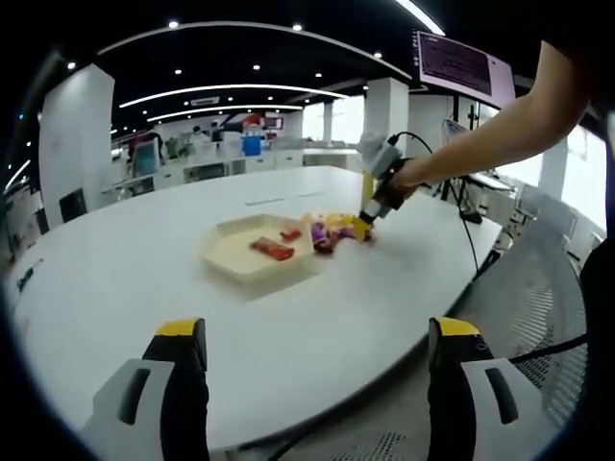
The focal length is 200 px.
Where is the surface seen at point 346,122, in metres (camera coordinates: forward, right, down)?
(4.910, 0.825, -3.018)

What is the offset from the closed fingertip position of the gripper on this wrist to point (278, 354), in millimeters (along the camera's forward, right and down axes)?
(59, -37, 77)

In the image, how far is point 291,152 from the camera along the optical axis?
270.6cm

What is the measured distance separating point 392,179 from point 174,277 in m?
0.406

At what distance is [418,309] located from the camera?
241mm

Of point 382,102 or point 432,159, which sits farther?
point 382,102

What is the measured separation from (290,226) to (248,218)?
0.317 feet

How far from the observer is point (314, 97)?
4993 mm

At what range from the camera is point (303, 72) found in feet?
12.244

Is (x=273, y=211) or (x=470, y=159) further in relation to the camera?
(x=273, y=211)

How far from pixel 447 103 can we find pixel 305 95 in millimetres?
3954

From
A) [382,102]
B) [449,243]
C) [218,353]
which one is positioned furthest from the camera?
[382,102]

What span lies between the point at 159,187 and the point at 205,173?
111.1 centimetres

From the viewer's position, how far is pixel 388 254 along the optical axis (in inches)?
14.49

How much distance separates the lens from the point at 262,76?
3.805 meters

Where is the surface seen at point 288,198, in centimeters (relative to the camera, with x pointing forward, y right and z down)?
(67.6, -9.2, -11.8)

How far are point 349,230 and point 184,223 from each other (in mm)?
439

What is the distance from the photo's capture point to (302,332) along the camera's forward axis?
213 millimetres

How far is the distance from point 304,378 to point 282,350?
1.64 inches

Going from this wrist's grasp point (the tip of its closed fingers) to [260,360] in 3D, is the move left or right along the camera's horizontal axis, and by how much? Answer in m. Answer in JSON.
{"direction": "left", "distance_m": 0.054}

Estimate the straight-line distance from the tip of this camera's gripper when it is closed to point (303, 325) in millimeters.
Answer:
115

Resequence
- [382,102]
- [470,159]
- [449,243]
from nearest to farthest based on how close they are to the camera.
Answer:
[470,159], [449,243], [382,102]

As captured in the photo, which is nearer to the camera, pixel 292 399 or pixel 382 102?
pixel 292 399

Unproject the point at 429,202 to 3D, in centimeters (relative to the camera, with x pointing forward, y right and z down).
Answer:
(71.1, 44.8, -12.3)

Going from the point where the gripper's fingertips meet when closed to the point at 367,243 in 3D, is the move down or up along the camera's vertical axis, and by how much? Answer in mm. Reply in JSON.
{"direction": "up", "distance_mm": 30}

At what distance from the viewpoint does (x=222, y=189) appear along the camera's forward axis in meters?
0.798

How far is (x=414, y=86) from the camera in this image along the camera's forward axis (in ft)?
11.455
